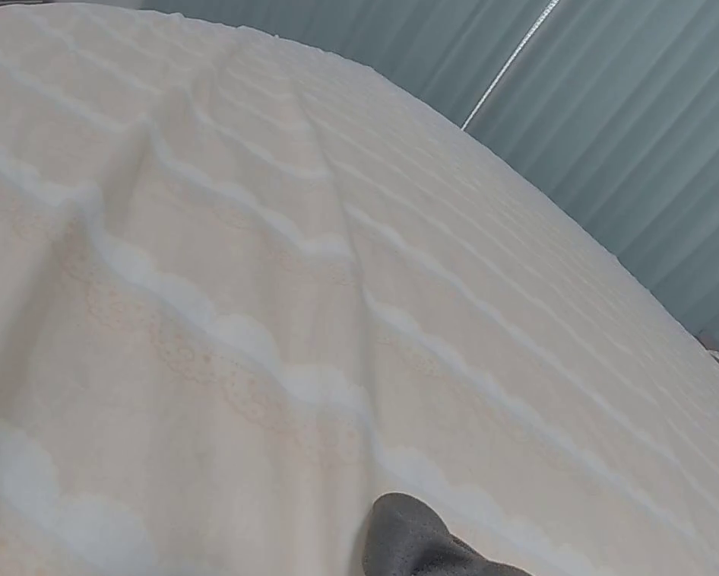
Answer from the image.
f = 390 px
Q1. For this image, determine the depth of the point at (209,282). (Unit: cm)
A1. 14.3 centimeters.

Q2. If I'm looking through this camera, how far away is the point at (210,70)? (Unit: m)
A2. Approximately 0.348 meters.

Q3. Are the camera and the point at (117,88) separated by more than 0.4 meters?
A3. Nope

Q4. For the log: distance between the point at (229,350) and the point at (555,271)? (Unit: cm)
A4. I get 43.5 centimeters.

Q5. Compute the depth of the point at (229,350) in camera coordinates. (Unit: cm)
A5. It's roughly 12.4 centimeters from the lens.

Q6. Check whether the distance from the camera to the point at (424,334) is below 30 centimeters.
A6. Yep

